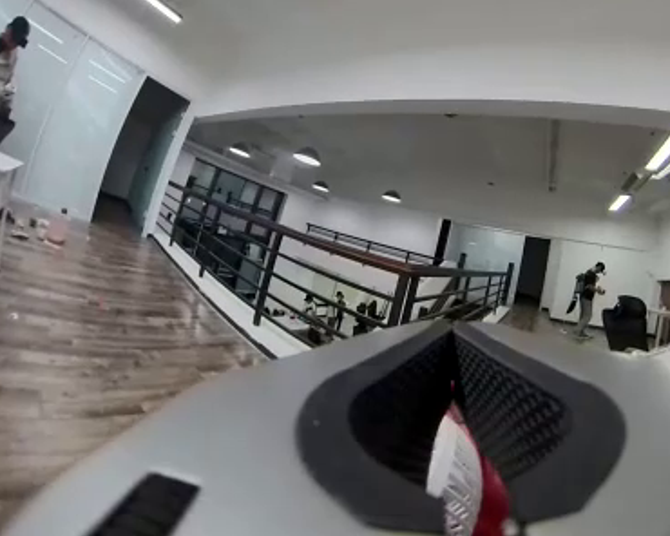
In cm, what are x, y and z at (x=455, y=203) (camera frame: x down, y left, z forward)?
(-148.2, -284.1, 601.8)

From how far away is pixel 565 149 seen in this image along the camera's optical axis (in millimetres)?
3018

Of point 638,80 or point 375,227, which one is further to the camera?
point 375,227

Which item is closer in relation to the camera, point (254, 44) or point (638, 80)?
point (638, 80)

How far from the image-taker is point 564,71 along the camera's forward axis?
91.6 centimetres

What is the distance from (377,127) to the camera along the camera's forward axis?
495.4 cm

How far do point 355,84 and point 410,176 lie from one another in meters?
5.077

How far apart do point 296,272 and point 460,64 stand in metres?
7.414

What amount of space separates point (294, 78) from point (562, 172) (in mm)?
4973

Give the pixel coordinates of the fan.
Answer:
(466,488)

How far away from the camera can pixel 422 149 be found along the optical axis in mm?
5193

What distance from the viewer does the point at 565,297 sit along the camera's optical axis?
4.436m

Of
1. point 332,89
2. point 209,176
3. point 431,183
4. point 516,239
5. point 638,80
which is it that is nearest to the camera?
point 638,80

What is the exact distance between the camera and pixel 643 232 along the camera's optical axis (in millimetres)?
3202

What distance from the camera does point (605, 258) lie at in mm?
3831

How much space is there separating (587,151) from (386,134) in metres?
3.921

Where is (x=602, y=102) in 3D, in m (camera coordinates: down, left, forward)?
(-0.831, -1.380, 0.786)

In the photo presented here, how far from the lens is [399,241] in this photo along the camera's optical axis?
6.971 m
